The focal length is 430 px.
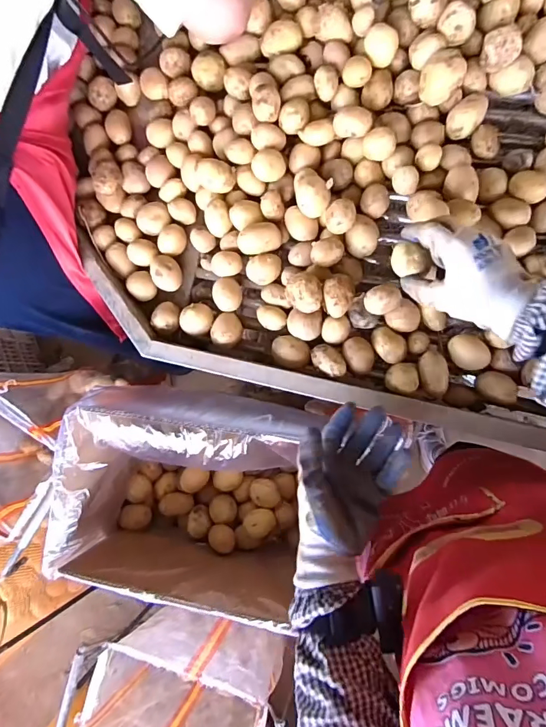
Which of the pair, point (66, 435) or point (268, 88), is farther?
point (66, 435)

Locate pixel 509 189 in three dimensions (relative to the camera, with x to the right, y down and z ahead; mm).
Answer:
(291, -215, 523)

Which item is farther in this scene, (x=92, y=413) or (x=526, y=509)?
(x=92, y=413)

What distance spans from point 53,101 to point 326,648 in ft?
2.309

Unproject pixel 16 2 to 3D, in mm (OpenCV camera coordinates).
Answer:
(-280, -395, 464)

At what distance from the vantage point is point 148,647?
29.66 inches

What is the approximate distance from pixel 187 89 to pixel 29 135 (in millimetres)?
232

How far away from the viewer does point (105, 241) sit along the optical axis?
0.632 meters

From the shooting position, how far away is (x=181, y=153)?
60.9 centimetres

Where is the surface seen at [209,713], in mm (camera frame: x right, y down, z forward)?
(-131, 717, 882)

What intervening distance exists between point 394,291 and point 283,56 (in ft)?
1.119

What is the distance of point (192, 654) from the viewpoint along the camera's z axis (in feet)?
2.386

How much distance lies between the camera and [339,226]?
0.532m

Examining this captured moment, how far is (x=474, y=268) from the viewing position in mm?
392

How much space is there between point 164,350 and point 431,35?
1.719 feet

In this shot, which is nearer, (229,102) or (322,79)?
(322,79)

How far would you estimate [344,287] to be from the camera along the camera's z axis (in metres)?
0.528

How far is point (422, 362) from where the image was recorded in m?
0.533

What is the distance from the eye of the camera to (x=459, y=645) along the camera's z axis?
0.988 ft

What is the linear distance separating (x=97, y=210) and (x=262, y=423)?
0.403 meters

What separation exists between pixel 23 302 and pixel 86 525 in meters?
0.374
